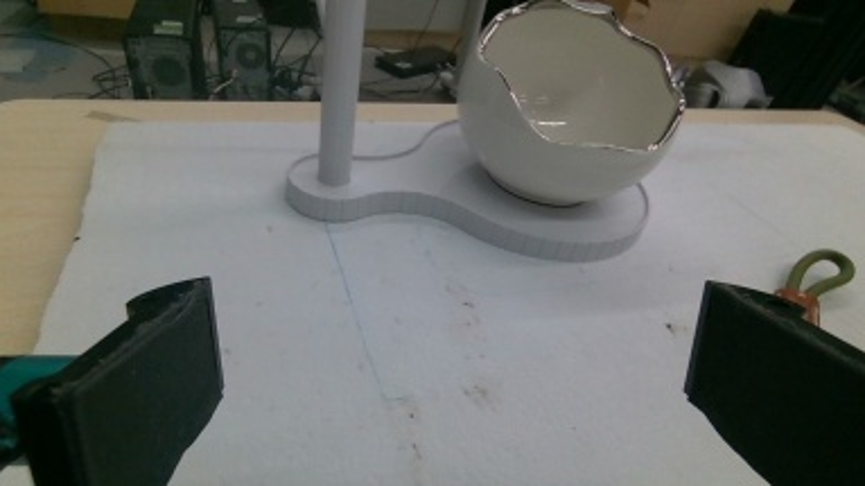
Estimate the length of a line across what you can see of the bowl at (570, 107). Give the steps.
Real size ≈ 12.7 cm
Edge pixels: (468, 53), (660, 158)
Size in the image = √((660 - 468)² + (158 - 53)²) = 219 px
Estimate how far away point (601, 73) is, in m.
0.336
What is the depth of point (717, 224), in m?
0.363
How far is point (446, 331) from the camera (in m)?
0.244
